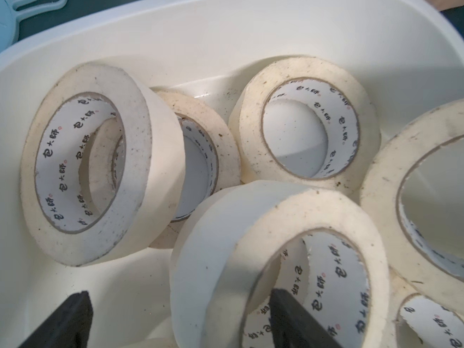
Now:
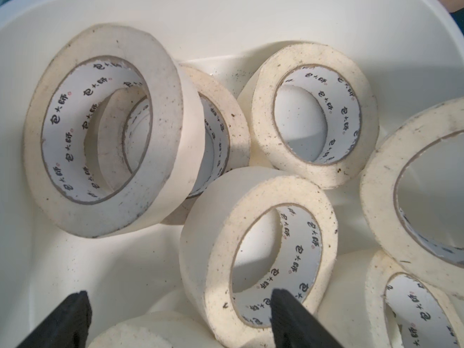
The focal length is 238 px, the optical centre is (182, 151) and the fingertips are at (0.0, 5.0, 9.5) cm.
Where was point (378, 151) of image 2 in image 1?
[374, 162]
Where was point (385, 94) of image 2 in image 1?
[383, 100]
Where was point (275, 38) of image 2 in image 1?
[263, 55]
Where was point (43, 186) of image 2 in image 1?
[36, 217]
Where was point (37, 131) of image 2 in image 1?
[31, 165]
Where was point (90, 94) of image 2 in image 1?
[80, 127]
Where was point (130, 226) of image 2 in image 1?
[109, 254]
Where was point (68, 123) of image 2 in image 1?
[61, 155]
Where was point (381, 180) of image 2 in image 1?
[380, 193]
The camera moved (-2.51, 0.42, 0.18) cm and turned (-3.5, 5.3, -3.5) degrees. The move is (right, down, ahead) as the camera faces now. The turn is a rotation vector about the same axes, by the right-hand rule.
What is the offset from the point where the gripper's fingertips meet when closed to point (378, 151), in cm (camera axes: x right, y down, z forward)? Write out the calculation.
In image 1: (374, 162)
Lens distortion: small
Without the rotation = (374, 162) rotated by (3.5, -5.3, 3.5) degrees = (339, 157)
Disparity in x = 339 - 378 = -39 px
Pixels from centre = 339 - 182 = 157 px
Depth = (focal length × move right - pixels from centre × move ahead) / disparity = (238 × (-2.51) - 157 × 0.18) / (-39) = (-597.38 - 28.26) / (-39) = -625.64 / (-39) = 16.0 cm
Right of the camera = (x - centre x) × depth / focal length = (378 - 182) × 16.0 / 238 = 13.2 cm
Down from the camera = (y - centre y) × depth / focal length = (151 - 151) × 16.0 / 238 = 0.0 cm
Offset = (right, down, depth) - fingertips = (13.2, 0.0, 16.0) - (0.0, 5.0, 9.5) = (13.2, -5.0, 6.5) cm
Between the fingers? no
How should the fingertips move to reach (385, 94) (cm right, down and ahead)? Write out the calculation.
In image 1: (383, 100)
Lens distortion: small
Without the rotation = (383, 100) rotated by (3.5, -5.3, 3.5) degrees = (353, 100)
Disparity in x = 353 - 385 = -32 px
Pixels from centre = 353 - 182 = 171 px
Depth = (focal length × move right - pixels from centre × move ahead) / disparity = (238 × (-2.51) - 171 × 0.18) / (-32) = (-597.38 - 30.78) / (-32) = -628.16 / (-32) = 19.6 cm
Right of the camera ≈ 16.8 cm
Down from the camera ≈ -4.4 cm
Offset = (right, down, depth) - fingertips = (16.8, -4.4, 19.6) - (0.0, 5.0, 9.5) = (16.8, -9.4, 10.1) cm
Between the fingers? no
